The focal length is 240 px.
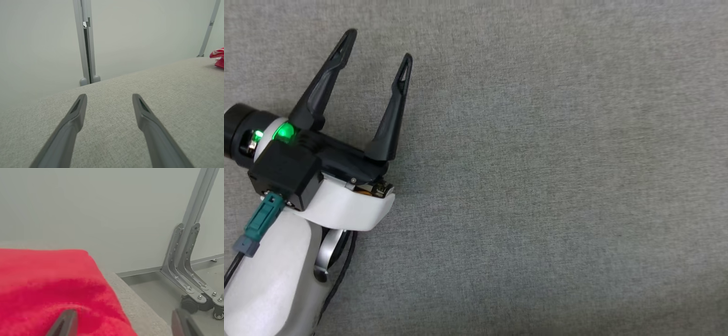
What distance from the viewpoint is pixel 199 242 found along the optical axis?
2.895ft

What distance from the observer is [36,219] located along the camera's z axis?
56.9 centimetres

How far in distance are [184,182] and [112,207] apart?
0.241 metres

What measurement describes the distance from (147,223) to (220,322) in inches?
14.69

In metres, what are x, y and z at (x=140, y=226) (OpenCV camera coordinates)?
(0.082, -0.072, 0.733)

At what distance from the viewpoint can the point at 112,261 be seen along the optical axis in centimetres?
74.5

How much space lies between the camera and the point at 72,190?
1.902 feet

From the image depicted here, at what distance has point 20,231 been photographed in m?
0.562

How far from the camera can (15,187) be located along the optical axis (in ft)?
1.699

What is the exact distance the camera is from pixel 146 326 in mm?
199

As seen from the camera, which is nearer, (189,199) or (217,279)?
(189,199)

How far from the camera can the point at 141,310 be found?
21.8cm

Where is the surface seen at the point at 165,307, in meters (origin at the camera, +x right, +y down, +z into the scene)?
(0.168, 0.174, 0.739)

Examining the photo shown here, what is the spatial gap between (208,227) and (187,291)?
267mm

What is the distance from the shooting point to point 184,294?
80.4cm

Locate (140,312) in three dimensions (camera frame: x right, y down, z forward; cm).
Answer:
(2.5, 5.6, 21.5)

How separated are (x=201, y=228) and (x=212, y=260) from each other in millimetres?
207

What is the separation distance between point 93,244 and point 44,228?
0.148 meters

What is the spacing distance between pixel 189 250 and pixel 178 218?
0.115 m
